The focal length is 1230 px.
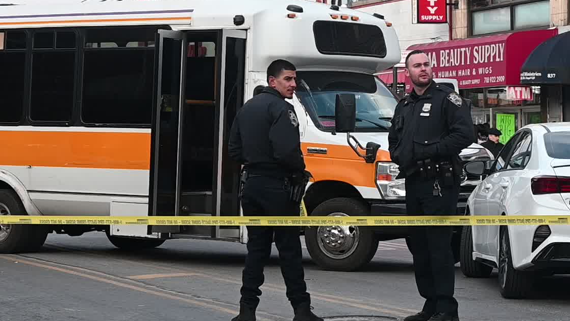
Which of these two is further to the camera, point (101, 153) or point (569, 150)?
point (101, 153)

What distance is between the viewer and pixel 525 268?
1025 cm

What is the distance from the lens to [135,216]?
1410 centimetres

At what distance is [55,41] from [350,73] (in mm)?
3589

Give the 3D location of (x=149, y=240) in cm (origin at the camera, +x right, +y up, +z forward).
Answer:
(-176, -104, 1609)

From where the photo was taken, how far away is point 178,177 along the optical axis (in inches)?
544

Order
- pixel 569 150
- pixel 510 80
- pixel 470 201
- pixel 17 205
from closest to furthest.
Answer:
pixel 569 150, pixel 470 201, pixel 17 205, pixel 510 80

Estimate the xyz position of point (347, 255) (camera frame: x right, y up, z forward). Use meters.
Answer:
(0.68, -1.03, 13.36)

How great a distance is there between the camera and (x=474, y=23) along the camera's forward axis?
31.3 meters

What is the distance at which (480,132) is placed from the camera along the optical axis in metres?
20.9

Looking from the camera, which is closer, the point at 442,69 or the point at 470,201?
the point at 470,201

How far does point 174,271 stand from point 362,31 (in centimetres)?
363

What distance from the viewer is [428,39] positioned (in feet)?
109

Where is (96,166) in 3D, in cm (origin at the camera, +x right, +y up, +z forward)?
(-220, -7, 1440)

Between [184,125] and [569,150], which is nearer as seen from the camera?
[569,150]

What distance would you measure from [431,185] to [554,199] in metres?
1.68

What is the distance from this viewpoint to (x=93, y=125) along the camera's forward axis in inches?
569

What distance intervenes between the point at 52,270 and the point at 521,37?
58.2 feet

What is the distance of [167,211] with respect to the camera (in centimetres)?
1394

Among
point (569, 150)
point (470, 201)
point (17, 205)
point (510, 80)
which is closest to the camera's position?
point (569, 150)

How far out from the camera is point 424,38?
3342 cm

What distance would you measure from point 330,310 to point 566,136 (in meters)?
2.61

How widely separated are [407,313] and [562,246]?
1367 millimetres
